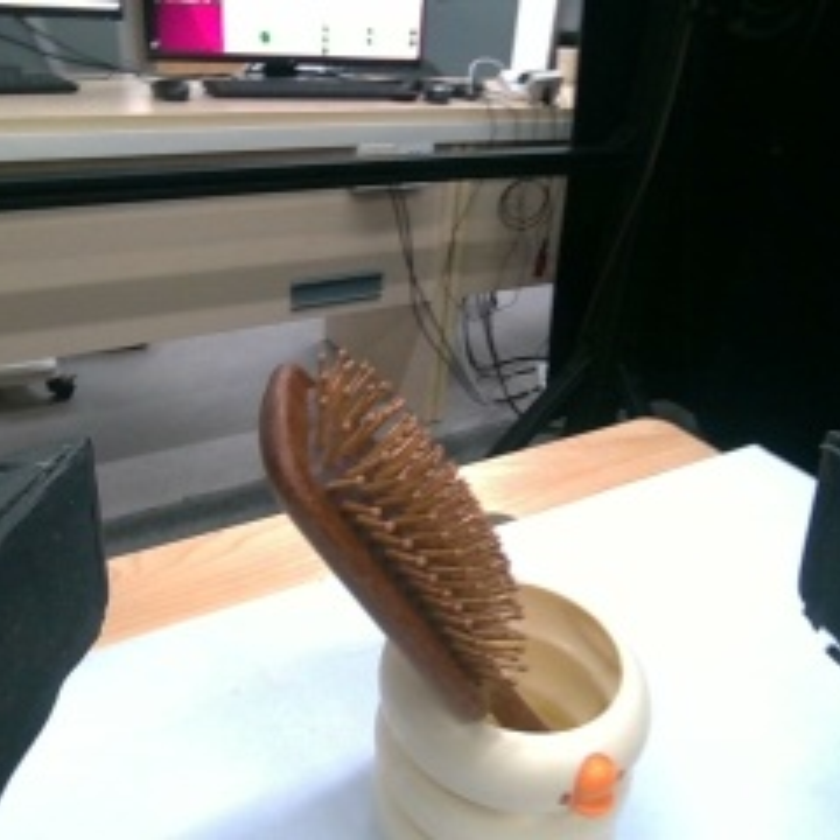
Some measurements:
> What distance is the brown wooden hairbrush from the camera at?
21.2 cm
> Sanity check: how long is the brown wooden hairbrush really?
12.2 cm
